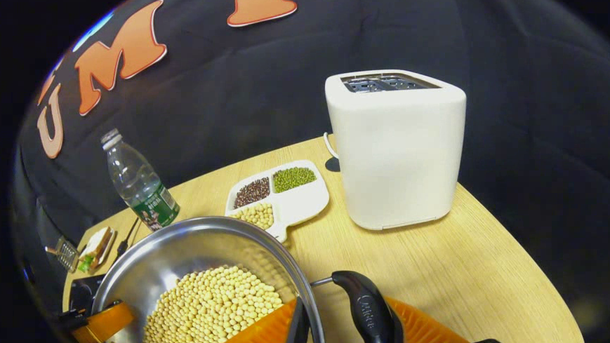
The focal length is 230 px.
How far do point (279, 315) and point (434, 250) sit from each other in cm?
16.0

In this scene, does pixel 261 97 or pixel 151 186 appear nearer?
pixel 151 186

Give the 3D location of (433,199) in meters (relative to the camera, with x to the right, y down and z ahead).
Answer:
(0.118, 0.027, 0.182)

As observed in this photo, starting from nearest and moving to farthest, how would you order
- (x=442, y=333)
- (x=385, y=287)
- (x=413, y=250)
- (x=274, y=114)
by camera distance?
(x=442, y=333) < (x=385, y=287) < (x=413, y=250) < (x=274, y=114)

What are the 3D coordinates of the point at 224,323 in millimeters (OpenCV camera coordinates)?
(-81, 149, 149)

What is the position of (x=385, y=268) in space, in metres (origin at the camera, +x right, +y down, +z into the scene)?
(0.072, 0.100, 0.178)

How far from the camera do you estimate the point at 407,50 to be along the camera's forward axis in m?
0.449

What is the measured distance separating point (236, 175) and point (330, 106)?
12.87 inches

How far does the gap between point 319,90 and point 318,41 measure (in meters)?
0.142

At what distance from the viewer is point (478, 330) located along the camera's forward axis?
0.290ft

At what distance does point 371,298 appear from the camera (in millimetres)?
104

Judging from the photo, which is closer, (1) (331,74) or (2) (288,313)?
(2) (288,313)

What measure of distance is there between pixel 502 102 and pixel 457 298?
574mm

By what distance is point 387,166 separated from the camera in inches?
6.77

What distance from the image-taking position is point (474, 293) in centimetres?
12.0

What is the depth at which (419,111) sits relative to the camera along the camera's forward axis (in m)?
0.144

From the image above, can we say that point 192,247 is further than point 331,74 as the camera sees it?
No

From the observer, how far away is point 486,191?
20.20 inches

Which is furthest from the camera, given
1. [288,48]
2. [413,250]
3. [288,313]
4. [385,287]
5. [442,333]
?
[288,48]

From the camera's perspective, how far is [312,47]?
44.1 centimetres

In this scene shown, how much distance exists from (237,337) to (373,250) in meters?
0.163

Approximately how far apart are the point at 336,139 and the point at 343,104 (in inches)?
1.57

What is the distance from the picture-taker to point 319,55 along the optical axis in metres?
0.455
